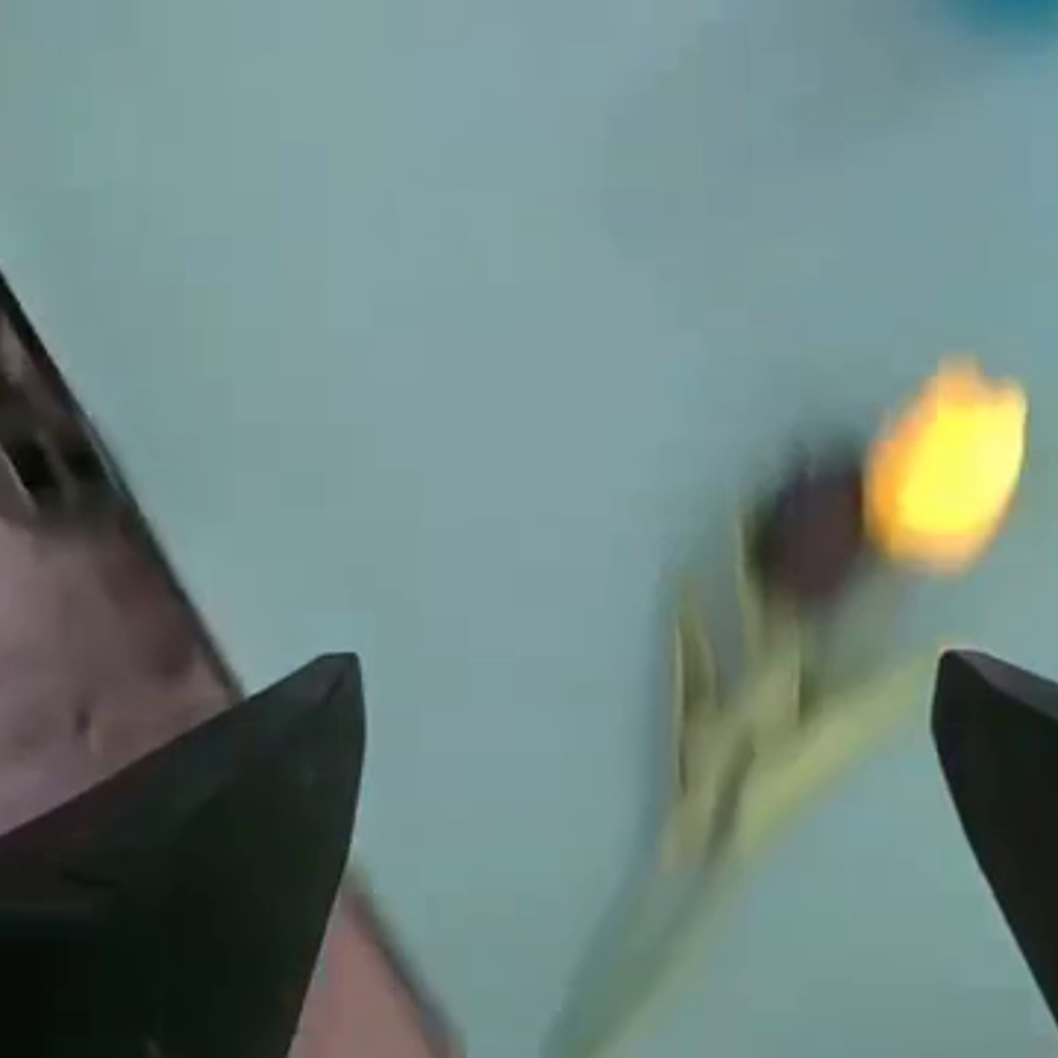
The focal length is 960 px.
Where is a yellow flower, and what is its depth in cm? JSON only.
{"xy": [944, 465], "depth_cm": 25.9}
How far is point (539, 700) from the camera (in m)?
0.361
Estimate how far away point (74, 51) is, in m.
0.432
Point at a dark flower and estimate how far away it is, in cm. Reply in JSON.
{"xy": [812, 524], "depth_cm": 29.1}
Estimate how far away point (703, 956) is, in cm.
34.2
